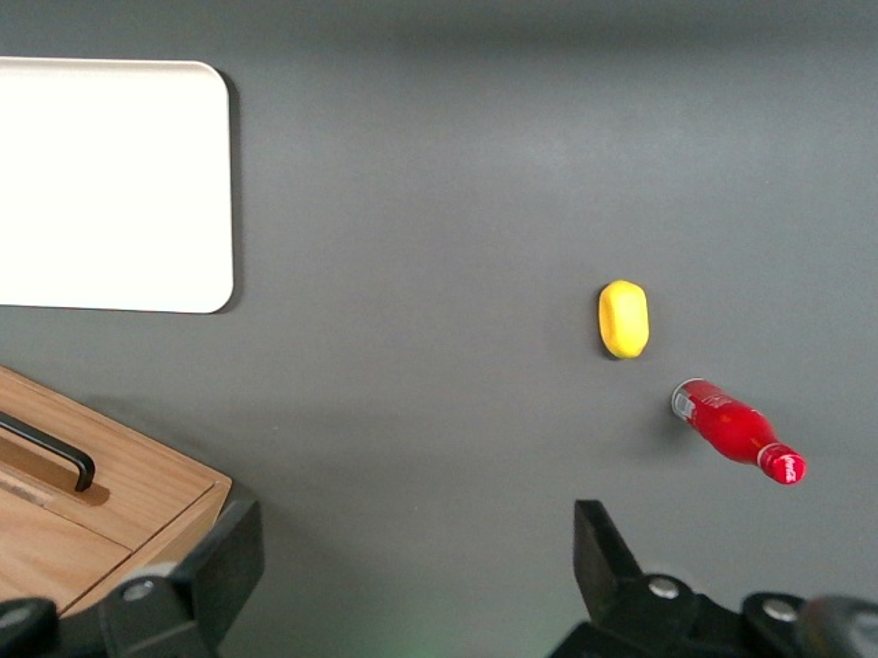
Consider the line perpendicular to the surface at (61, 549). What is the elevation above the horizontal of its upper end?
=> 12 degrees
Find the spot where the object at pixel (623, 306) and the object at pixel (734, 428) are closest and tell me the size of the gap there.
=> 70mm
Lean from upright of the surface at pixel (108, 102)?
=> 88 degrees
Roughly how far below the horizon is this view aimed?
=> 81 degrees
